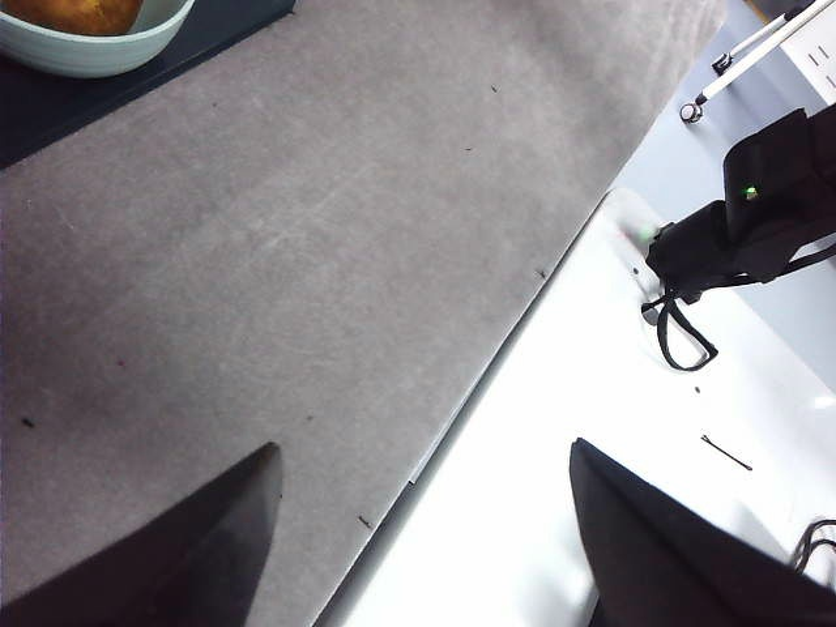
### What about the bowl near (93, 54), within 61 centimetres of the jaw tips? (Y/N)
Y

